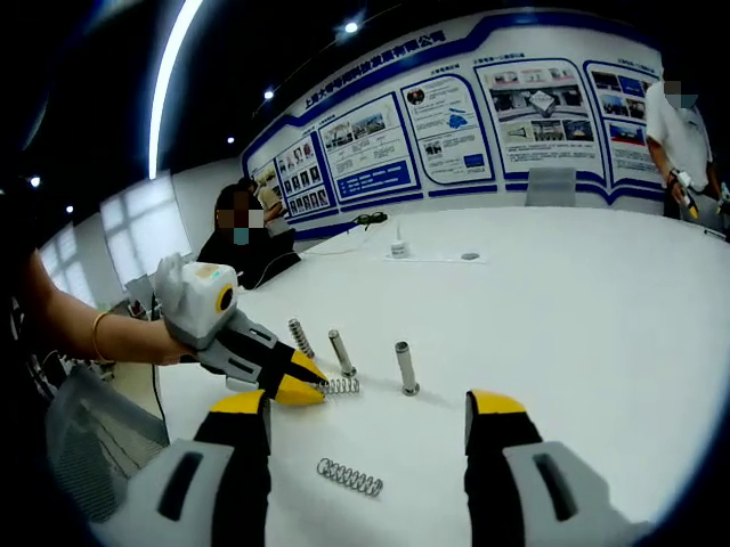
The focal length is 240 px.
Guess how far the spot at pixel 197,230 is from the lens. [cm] 375.2 centimeters from the camera.
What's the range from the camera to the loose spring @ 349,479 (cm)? About 13.2 centimeters.
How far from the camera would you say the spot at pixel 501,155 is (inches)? 63.6 inches or so.
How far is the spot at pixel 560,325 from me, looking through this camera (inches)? Maybe 8.6 inches.
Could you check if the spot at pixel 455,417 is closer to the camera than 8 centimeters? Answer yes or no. no
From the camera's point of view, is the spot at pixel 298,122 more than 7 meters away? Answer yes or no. no
